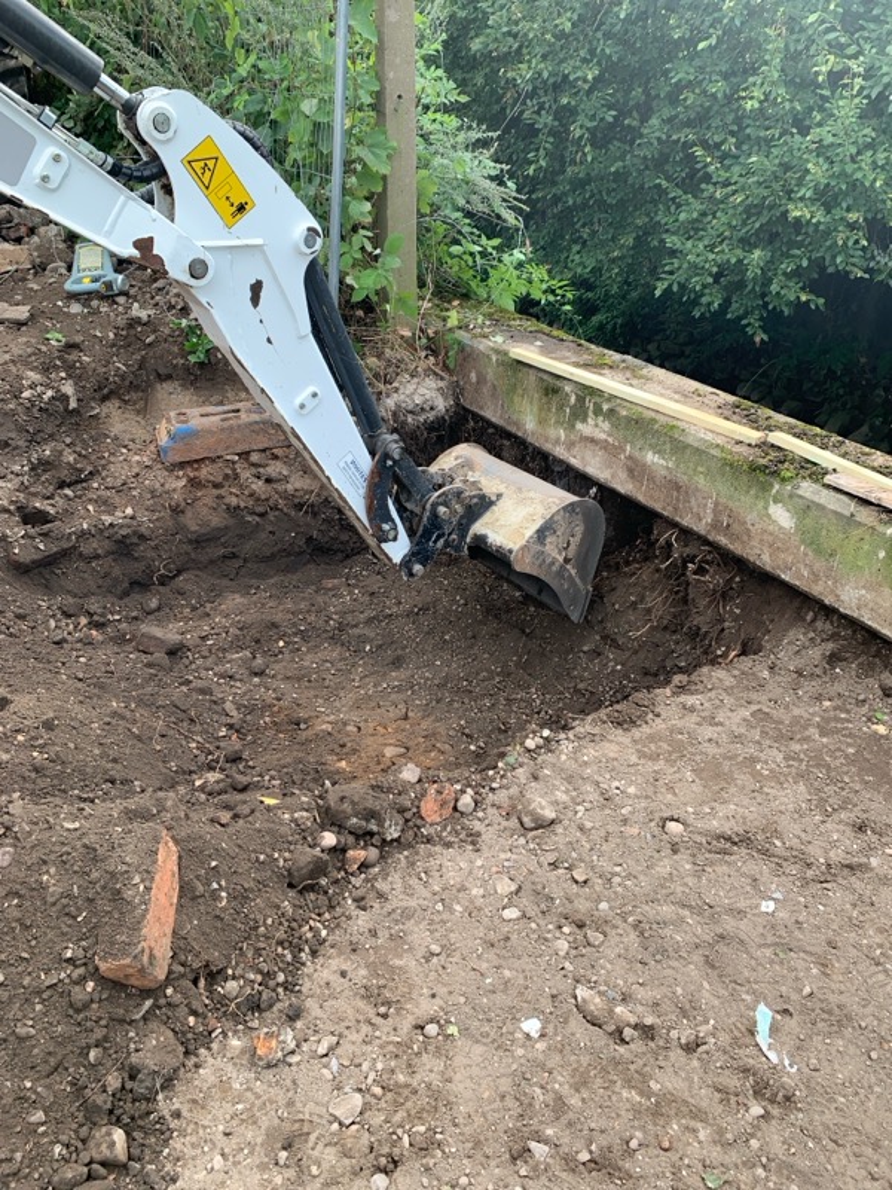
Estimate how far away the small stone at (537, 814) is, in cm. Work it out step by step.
Edge pixels: (516, 814), (557, 814)
Physical size ≈ 12.1 cm
Size in the image = 557 - 516 = 41 px
Focal length ≈ 1010 px
Distance from the camera = focal length * physical size / size in the image = 1010 * 12.1 / 41 = 298.1 cm
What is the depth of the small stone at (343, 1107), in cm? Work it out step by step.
Edge pixels: (335, 1120), (361, 1094)
Physical size ≈ 8.3 cm
Size in the image = sqrt((361 - 335)^2 + (1120 - 1094)^2) = 37 px
Distance from the camera = focal length * physical size / size in the image = 1010 * 8.3 / 37 = 226.6 cm
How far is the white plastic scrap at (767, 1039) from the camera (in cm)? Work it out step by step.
Edge pixels: (761, 1002), (792, 1073)
Physical size ≈ 18.4 cm
Size in the image = sqrt((792 - 761)^2 + (1073 - 1002)^2) = 77 px
Distance from the camera = focal length * physical size / size in the image = 1010 * 18.4 / 77 = 241.4 cm
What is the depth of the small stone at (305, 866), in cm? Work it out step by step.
Edge pixels: (286, 869), (329, 869)
Physical size ≈ 11.8 cm
Size in the image = 329 - 286 = 43 px
Distance from the camera = focal length * physical size / size in the image = 1010 * 11.8 / 43 = 277.2 cm
